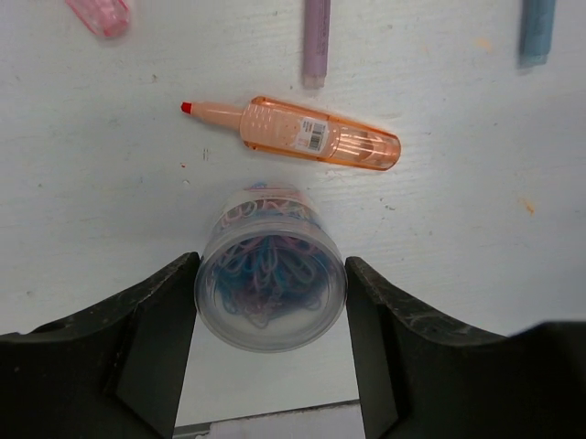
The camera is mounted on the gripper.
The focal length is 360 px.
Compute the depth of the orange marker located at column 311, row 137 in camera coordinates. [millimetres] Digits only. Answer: 183
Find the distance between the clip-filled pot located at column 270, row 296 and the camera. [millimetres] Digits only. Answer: 146
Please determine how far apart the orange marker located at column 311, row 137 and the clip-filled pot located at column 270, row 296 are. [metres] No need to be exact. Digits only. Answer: 0.08
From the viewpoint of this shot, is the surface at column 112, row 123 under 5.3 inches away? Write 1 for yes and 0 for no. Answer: 0
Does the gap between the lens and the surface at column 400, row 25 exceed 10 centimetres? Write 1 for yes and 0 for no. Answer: 1
